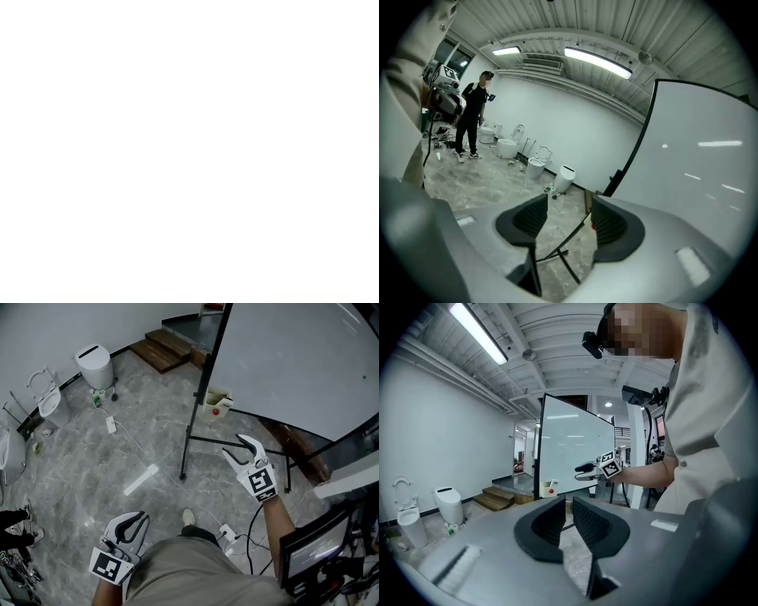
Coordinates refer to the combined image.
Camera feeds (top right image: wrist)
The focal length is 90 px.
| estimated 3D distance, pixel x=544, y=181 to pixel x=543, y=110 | 2.06 m |
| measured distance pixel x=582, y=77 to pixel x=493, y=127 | 3.12 m |
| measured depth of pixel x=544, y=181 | 2.09 m |
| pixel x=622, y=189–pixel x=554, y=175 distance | 2.48 m |
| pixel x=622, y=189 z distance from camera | 0.34 m |
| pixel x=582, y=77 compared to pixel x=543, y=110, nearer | Pixel x=582, y=77 |
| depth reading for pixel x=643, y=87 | 1.33 m |
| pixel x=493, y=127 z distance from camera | 2.35 m |
